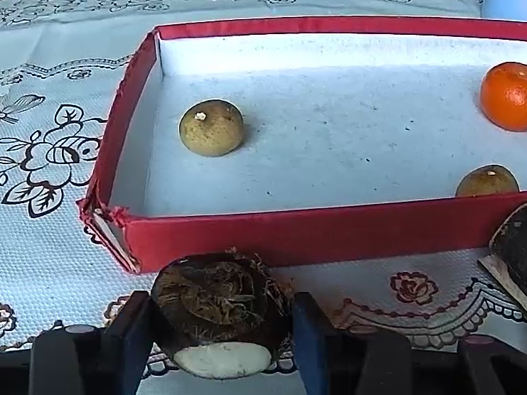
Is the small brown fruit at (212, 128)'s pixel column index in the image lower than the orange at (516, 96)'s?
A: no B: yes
B
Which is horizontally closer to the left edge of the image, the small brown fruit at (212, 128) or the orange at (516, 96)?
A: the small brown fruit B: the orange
A
